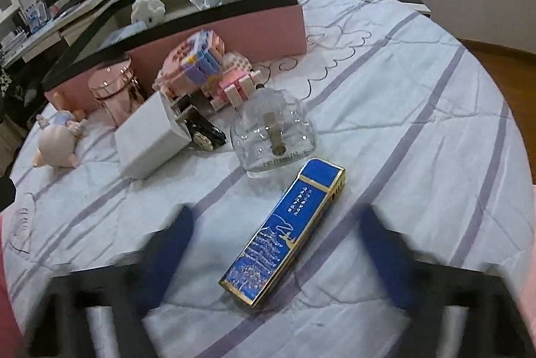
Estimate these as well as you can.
Suppose the pink brick model and the rose-gold canister swapped positions. From the camera's view, which side of the pink brick model would the rose-gold canister sit on, left or right?
right
Which side of the pig doll is the inner side, facing the pink brick model, in the image, left or right?
right
Should a person facing the camera turn right to look at the rose-gold canister?
yes
If I add a logo on one half, which half makes it overlap the pig doll, left or right?
left
